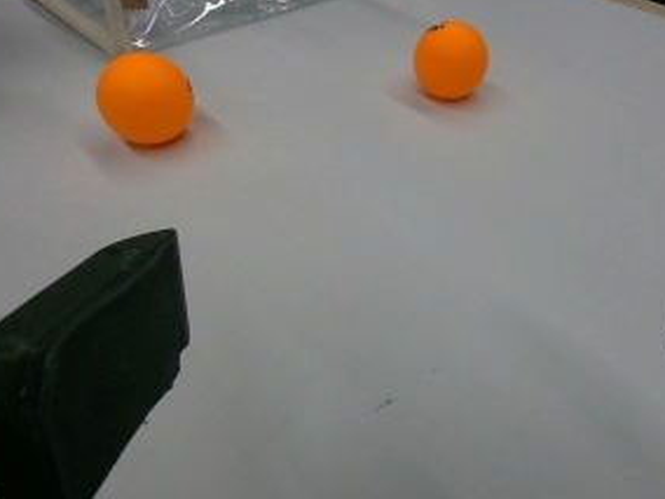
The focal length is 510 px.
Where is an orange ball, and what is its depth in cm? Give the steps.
Position in the image: (146, 99)
Edges: (145, 52), (145, 144)
Span in pixels = 144 - 52 = 92 px
Real span ≈ 3.9 cm
Distance from the camera = focal length * real span / span in pixels = 510 * 3.9 / 92 = 21.6 cm
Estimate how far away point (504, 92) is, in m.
0.291
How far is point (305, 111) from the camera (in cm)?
26.6
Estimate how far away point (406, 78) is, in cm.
29.7
